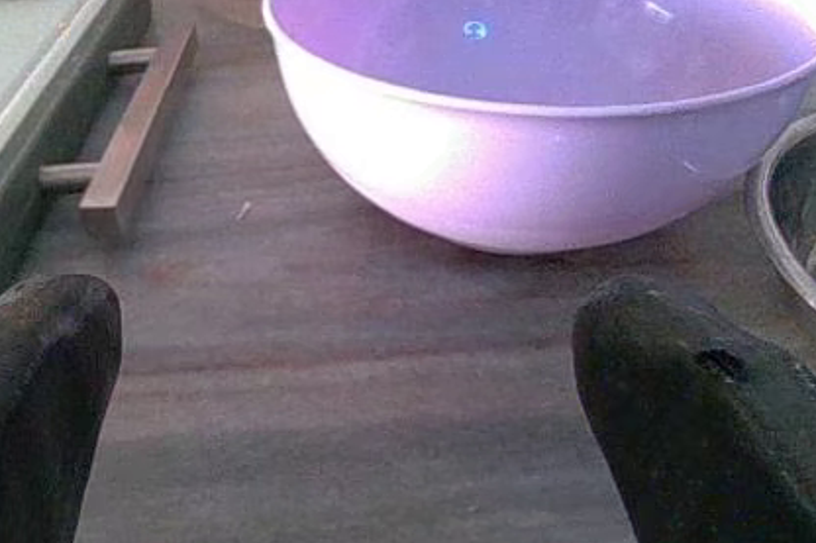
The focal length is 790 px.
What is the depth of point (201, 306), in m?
0.21
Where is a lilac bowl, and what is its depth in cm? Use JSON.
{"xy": [526, 83], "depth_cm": 25.2}
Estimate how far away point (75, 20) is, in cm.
32.6
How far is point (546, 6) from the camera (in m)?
0.25
